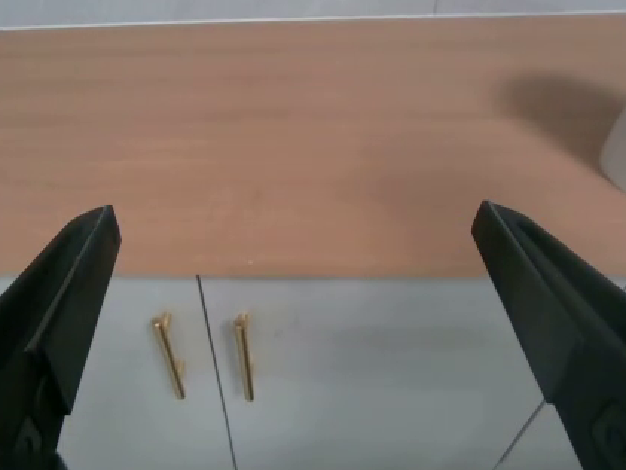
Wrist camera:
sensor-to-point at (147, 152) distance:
53.0 centimetres
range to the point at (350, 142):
55.6 centimetres
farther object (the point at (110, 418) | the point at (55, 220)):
the point at (110, 418)
